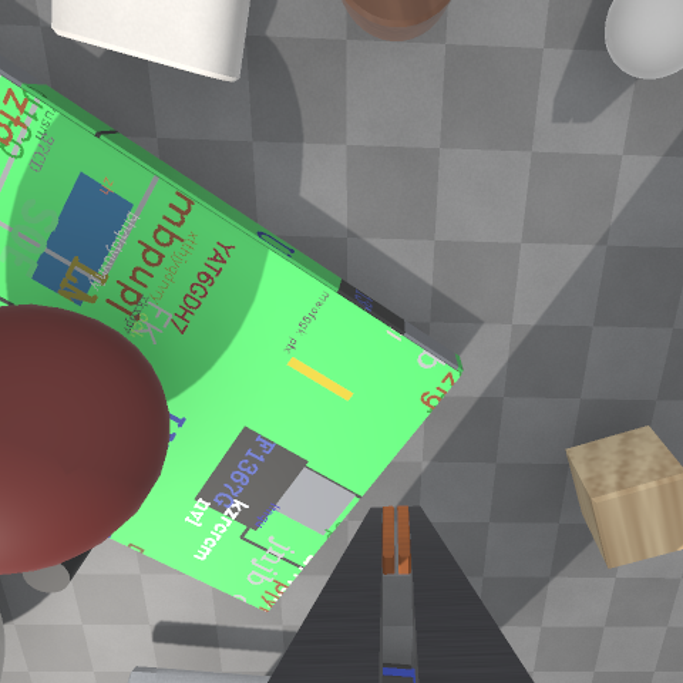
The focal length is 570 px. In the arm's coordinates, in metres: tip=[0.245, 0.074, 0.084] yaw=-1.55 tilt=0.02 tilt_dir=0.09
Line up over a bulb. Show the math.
Bulb: at (670, 30)
Where the gripper would land: (393, 389)
Gap right in the image ≈ 0.066 m
Gap up in the image ≈ 0.100 m
Image right, in the arm's axes = (cos(yaw), sin(yaw)) = (cos(-1.55), sin(-1.55)) = (0.021, -1.000)
Image up, in the arm's axes = (-sin(yaw), cos(yaw)) = (1.000, 0.021)
Move = gap right · image right + gap up · image up = 0.066 · (0.021, -1.000) + 0.100 · (1.000, 0.021) = (0.101, -0.064) m
Target = tip + move = (0.245, 0.074) + (0.101, -0.064) = (0.346, 0.010) m
Length of the move = √(0.101² + (-0.064)²) = 0.120 m
Lined up before the move (within 0.02 m)? 0.120 ≥ 0.02, so no
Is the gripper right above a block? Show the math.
Block: at (633, 497)
Where the gripper would land: (393, 389)
Gap right in the image ≈ 0.074 m
Gap up in the image ≈ -0.030 m
Image right, in the arm's axes = (cos(yaw), sin(yaw)) = (cos(-1.55), sin(-1.55)) = (0.021, -1.000)
Image up, in the arm's axes = (-sin(yaw), cos(yaw)) = (1.000, 0.021)
Move = gap right · image right + gap up · image up = 0.074 · (0.021, -1.000) + (-0.030) · (1.000, 0.021) = (-0.028, -0.075) m
Target = tip + move = (0.245, 0.074) + (-0.028, -0.075) = (0.217, -0.001) m
Length of the move = √((-0.028)² + (-0.075)²) = 0.080 m
Lined up (within 0.02 m)? 0.080 ≥ 0.02, so no
